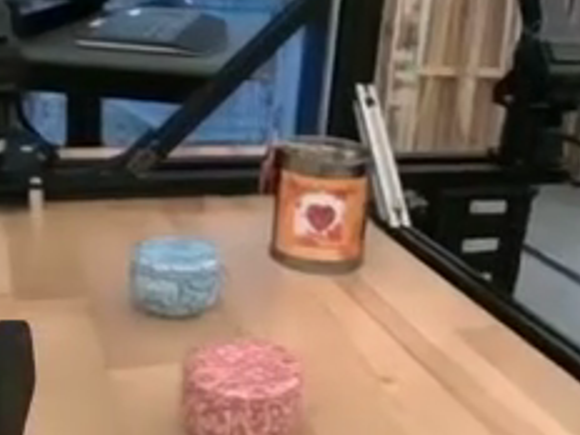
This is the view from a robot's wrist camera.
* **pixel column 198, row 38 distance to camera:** 50.1 inches.
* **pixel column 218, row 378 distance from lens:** 15.7 inches.
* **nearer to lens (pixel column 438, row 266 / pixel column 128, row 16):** Pixel column 438, row 266.
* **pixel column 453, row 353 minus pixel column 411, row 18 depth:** -129.7 inches.
